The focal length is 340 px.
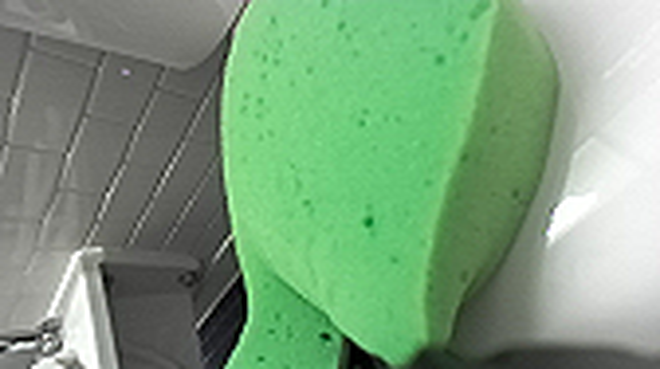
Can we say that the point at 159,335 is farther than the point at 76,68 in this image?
Yes

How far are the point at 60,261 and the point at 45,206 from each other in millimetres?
164

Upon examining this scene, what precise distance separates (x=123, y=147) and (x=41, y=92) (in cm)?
14.6

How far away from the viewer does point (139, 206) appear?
2.337ft

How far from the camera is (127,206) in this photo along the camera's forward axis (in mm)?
697

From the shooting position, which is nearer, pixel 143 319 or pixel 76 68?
pixel 76 68

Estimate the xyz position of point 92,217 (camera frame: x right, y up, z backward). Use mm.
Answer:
(-452, -60, -676)

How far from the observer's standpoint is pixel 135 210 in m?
0.714

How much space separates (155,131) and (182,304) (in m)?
0.524

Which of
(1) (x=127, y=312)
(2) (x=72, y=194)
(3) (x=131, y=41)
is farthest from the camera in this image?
(1) (x=127, y=312)

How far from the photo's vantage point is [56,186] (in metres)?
0.593

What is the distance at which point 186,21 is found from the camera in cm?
32.4

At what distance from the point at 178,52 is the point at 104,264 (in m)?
0.577

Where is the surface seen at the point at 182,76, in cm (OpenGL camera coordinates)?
(-22.7, 18.3, -56.2)

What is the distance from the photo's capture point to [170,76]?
555 mm

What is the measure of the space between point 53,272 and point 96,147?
13.50 inches

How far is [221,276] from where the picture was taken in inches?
41.47

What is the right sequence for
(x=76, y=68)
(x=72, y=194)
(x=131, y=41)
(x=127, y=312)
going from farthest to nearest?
(x=127, y=312) > (x=72, y=194) > (x=76, y=68) > (x=131, y=41)

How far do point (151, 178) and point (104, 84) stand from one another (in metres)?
0.216

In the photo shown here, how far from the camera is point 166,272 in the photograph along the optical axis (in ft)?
2.800

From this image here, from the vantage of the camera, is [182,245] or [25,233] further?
[182,245]

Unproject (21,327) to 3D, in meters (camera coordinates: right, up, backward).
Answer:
(-0.686, -0.322, -0.780)

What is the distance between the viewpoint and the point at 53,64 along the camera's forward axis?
46.1 cm
